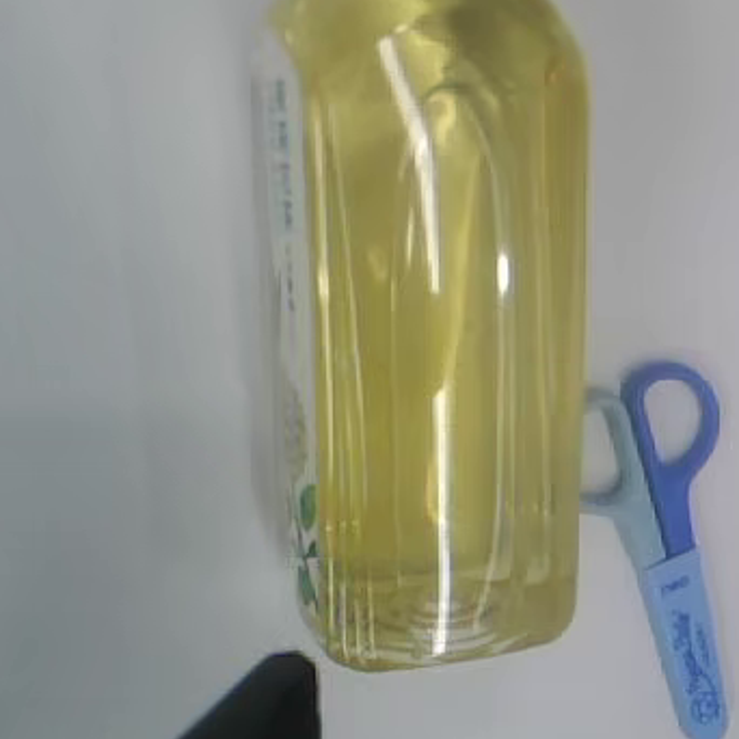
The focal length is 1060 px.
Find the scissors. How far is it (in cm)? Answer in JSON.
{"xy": [645, 504], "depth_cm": 29.4}
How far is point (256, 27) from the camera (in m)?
0.23
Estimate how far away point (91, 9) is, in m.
0.22
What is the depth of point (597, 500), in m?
0.29
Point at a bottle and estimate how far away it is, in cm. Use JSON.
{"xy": [424, 132], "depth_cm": 19.3}
